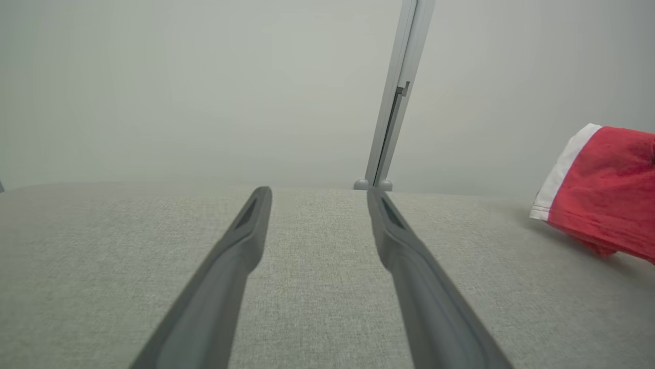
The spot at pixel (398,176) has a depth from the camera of 70.7 cm.
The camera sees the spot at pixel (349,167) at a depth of 67.0 cm.
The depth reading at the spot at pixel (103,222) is 25.5 cm.
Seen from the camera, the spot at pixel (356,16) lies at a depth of 51.4 cm.
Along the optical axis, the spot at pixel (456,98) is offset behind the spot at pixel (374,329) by 43.7 cm.
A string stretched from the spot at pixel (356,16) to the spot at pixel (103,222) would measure 54.5 cm.
